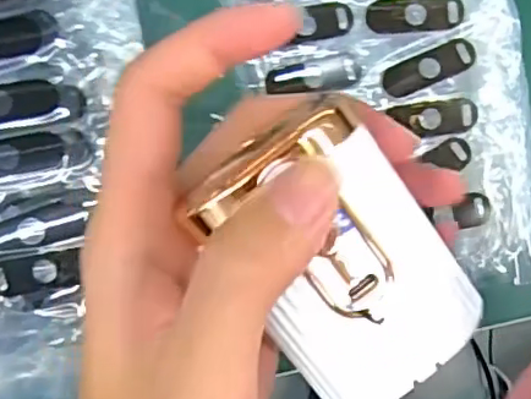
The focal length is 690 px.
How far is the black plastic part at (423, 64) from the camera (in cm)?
29.5
